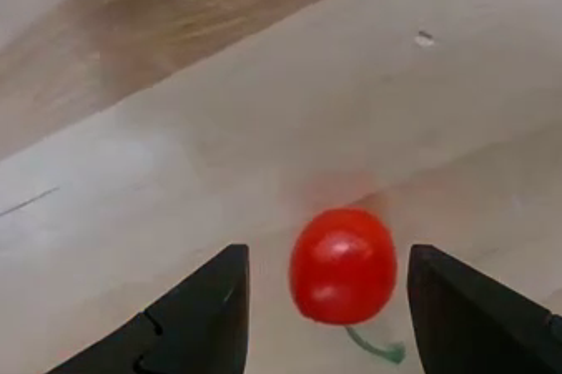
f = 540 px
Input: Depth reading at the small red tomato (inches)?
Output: 4 inches
